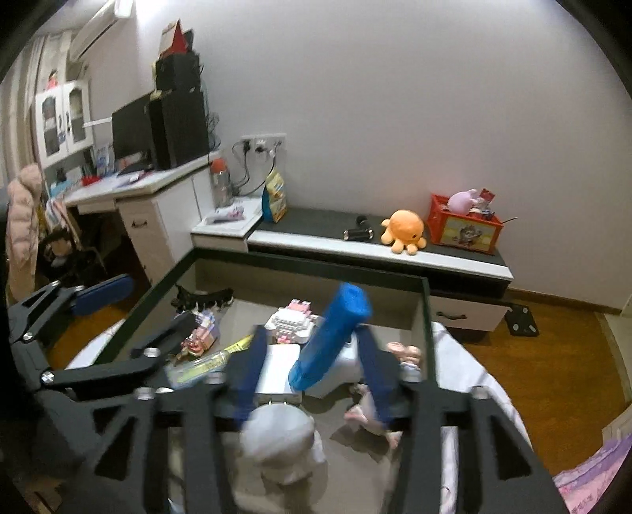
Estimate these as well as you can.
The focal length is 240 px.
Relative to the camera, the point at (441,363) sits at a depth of 20.5 cm.
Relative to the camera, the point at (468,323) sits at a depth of 92.5 cm.
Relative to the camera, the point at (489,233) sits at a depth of 84.1 cm.
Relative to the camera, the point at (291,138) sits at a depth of 102.7 cm.
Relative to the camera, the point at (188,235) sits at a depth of 101.3 cm.
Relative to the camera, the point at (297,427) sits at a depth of 11.4 cm.
